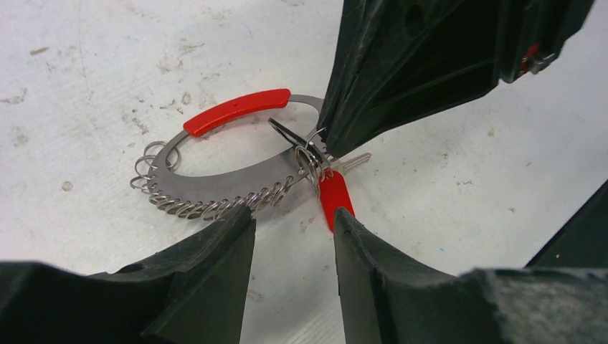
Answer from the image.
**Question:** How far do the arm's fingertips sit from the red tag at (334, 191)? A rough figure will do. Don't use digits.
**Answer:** eighty-five millimetres

